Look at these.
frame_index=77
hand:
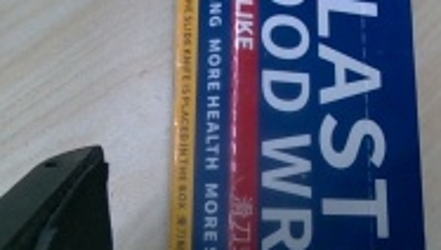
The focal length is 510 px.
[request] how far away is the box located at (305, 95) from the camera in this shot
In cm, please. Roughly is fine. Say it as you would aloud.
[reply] ten centimetres
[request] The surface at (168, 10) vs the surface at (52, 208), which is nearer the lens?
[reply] the surface at (52, 208)
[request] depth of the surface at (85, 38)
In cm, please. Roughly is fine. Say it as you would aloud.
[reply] sixteen centimetres
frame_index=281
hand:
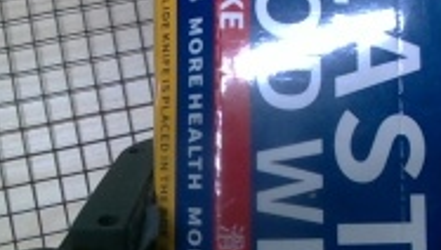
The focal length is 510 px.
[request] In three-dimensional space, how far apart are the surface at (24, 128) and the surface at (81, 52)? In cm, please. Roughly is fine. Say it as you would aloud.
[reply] four centimetres
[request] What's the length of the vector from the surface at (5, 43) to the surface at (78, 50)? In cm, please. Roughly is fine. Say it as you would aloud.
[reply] three centimetres
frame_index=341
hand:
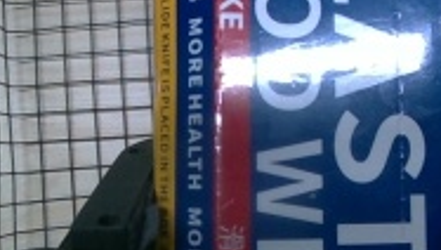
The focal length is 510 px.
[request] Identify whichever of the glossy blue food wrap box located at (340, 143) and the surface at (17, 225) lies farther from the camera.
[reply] the surface at (17, 225)
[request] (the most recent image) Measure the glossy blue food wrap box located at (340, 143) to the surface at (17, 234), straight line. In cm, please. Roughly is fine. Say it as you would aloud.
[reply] twenty centimetres
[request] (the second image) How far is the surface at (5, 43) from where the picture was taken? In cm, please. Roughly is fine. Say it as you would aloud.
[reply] twenty-five centimetres
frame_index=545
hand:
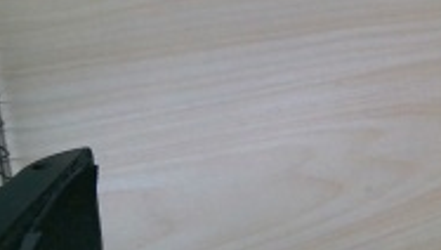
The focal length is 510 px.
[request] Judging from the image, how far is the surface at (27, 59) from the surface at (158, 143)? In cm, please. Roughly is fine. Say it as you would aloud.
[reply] seven centimetres
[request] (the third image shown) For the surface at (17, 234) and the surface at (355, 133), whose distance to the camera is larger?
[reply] the surface at (17, 234)
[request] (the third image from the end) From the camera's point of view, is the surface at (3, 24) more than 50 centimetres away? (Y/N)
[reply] N
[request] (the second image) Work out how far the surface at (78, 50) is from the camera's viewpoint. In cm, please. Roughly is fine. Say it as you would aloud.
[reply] twenty-five centimetres
